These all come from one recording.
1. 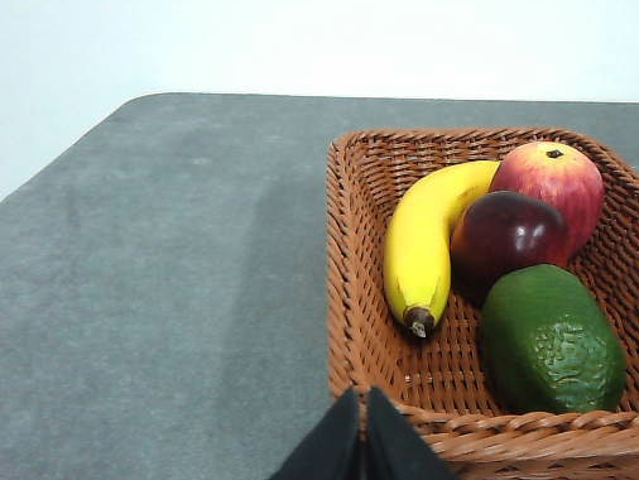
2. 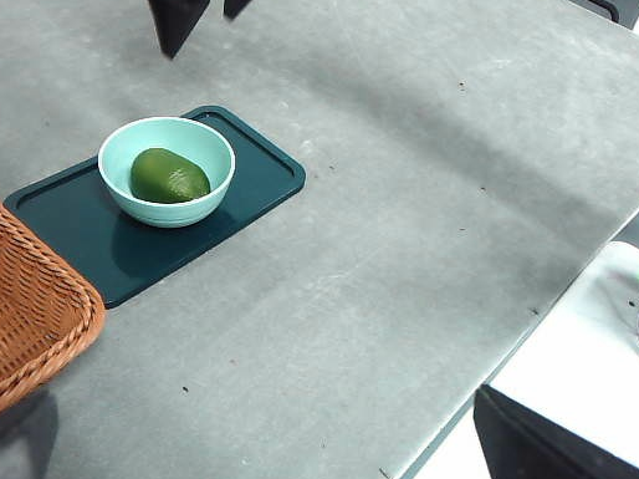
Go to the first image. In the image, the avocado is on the right.
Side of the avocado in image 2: left.
